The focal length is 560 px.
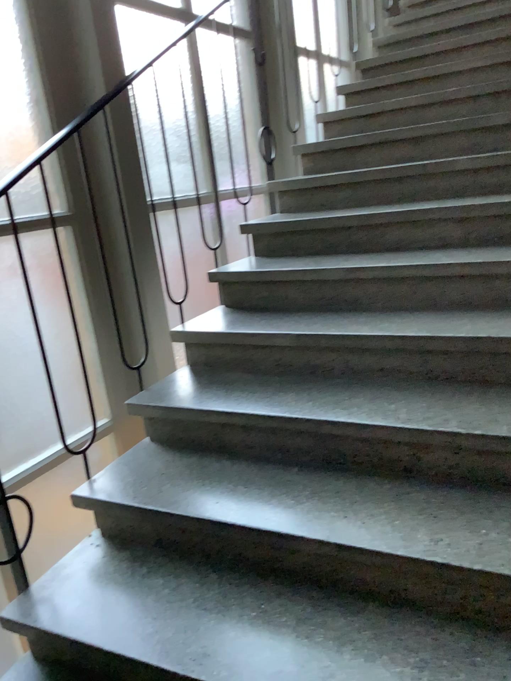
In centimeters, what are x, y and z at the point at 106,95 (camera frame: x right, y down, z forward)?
(-56, -89, 212)

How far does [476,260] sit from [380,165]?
101 cm

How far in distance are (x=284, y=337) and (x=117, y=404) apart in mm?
904

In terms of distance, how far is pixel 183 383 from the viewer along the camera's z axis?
1972 millimetres

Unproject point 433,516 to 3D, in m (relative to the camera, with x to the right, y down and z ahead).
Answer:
(0.42, 0.43, 1.33)

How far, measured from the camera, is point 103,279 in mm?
2354

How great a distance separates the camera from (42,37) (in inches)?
80.0

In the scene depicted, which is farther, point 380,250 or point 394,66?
point 394,66

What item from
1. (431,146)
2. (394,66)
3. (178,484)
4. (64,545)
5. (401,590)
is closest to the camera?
(401,590)

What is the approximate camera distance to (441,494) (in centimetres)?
142

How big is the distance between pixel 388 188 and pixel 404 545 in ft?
5.67

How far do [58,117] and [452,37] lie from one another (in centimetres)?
240

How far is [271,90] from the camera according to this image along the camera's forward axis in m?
2.79

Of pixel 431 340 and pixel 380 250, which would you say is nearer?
pixel 431 340

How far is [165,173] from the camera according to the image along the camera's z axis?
88.3 inches

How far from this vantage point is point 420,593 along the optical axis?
126cm

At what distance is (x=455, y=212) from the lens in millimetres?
2174

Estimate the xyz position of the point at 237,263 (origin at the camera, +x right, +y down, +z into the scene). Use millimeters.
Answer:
(-78, -314, 2537)

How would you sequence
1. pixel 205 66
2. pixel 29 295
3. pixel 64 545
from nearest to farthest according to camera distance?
pixel 29 295 < pixel 64 545 < pixel 205 66

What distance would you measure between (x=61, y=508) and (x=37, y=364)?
1.87 feet

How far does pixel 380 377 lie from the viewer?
1792mm

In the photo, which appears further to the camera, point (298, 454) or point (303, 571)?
point (298, 454)

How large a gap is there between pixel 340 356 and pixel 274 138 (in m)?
1.43
